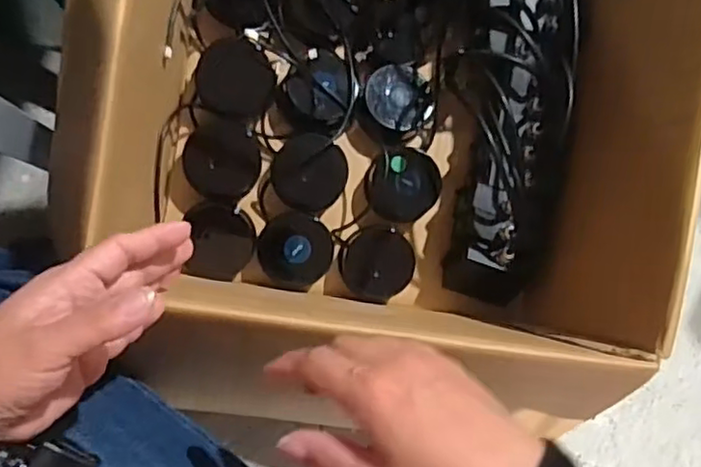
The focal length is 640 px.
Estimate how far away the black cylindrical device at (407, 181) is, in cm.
63.6
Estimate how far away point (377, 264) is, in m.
0.627
